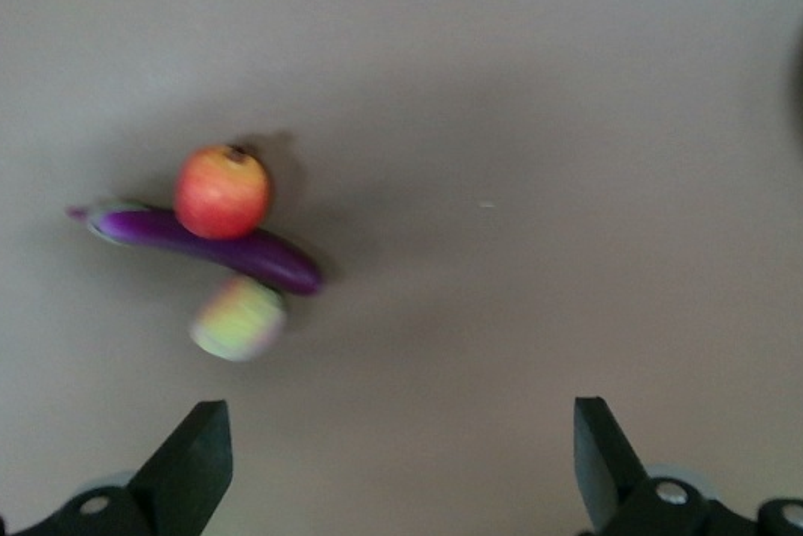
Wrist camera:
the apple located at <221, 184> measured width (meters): 0.077
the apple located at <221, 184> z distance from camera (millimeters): 477
